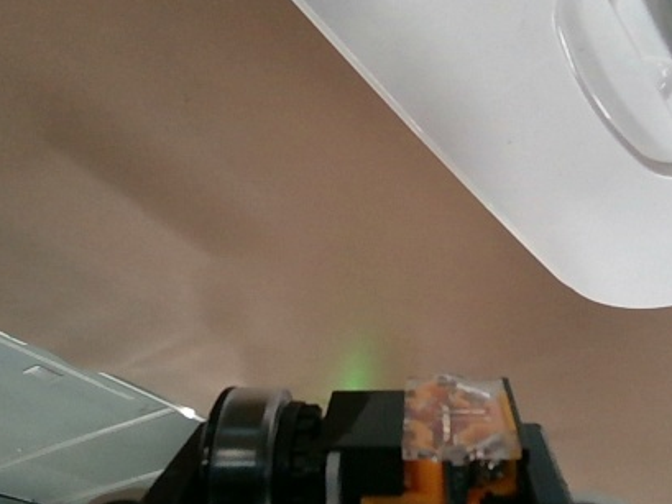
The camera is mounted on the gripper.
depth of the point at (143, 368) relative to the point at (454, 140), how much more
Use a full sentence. Taking the point at (454, 140) as the reference, the point at (143, 368) is farther away by 55.1 cm.
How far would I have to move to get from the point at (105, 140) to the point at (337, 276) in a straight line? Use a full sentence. The distance from the point at (105, 140) to the point at (337, 276) is 23.7 cm.
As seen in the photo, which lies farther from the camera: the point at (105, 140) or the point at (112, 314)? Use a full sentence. In this photo, of the point at (105, 140) and the point at (112, 314), the more distant one is the point at (112, 314).
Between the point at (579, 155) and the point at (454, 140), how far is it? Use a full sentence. The distance of the point at (454, 140) from the point at (579, 155) is about 5.5 cm.
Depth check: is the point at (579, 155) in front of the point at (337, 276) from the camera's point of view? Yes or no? yes
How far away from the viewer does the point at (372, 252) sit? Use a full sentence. In this image, the depth of the point at (372, 252) is roughly 58.3 cm.
